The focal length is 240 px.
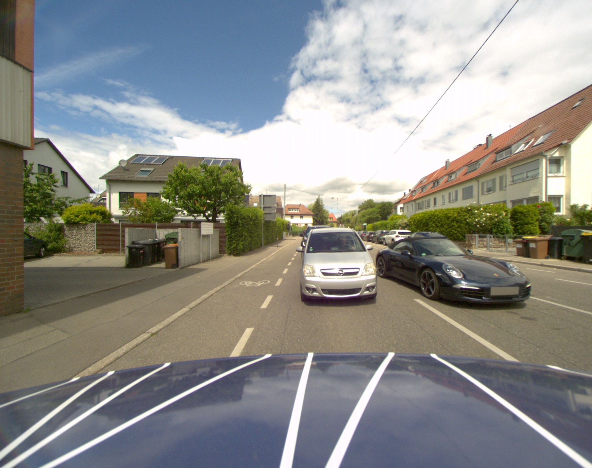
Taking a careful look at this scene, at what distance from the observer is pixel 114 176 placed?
25.3 metres

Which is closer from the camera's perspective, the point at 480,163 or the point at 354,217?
the point at 480,163

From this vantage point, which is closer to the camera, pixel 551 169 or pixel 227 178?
pixel 227 178

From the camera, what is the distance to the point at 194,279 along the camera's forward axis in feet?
28.3

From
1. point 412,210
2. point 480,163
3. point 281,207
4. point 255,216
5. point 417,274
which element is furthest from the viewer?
point 281,207

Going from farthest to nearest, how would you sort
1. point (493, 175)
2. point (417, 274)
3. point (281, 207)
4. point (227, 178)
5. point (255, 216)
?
point (281, 207) → point (493, 175) → point (255, 216) → point (227, 178) → point (417, 274)

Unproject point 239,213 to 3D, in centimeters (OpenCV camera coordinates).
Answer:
(-319, -114, 1380)

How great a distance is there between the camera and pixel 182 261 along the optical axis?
33.0ft

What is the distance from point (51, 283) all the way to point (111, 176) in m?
21.5

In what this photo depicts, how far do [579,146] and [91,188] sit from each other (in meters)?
48.4

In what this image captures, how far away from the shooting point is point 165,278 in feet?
28.5

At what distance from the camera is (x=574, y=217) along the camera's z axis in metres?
16.2

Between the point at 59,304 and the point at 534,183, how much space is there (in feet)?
90.4

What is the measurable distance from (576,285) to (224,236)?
14844 mm

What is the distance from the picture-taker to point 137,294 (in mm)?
6647

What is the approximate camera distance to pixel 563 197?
1677 centimetres

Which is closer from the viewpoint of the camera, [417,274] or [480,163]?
[417,274]

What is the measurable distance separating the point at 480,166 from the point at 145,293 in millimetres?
34892

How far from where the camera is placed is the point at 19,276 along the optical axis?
185 inches

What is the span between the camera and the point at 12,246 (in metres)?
4.57

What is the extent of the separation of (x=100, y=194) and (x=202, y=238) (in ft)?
180

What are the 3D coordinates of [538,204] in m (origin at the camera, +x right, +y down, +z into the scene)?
(18.09, -2.21, 16.67)

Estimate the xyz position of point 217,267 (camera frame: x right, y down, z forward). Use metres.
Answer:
(-3.51, 1.51, 10.98)
